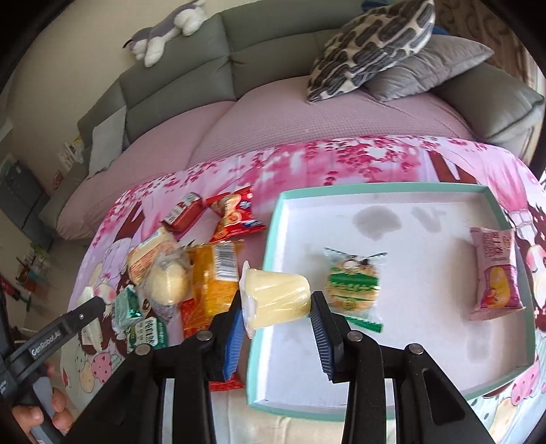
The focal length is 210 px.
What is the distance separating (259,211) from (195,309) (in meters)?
0.153

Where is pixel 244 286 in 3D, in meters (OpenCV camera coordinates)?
(-0.018, 0.025, 0.112)

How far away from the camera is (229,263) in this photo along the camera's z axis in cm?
20.6

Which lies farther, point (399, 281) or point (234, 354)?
point (399, 281)

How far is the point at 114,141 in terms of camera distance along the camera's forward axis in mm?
884

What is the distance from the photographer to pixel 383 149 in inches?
11.02

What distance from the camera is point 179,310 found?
234 millimetres

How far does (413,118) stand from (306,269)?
1.302 feet

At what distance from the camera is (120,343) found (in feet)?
0.748

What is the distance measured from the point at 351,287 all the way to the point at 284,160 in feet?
0.790

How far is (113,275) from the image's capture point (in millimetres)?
298

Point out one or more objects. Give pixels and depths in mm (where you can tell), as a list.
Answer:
- green packet [353,283]: 172 mm
- pink packet [495,273]
- teal-rimmed tray [273,246]: 221 mm
- orange packet [215,277]: 192 mm
- pale yellow jelly cup [273,297]: 112 mm

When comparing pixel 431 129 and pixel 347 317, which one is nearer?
pixel 347 317

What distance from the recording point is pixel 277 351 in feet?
0.587

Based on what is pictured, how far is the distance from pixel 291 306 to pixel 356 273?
90 mm

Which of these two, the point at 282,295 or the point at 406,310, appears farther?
the point at 406,310

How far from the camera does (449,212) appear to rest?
0.195 meters

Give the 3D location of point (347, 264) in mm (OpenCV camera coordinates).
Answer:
(65, 21, 184)
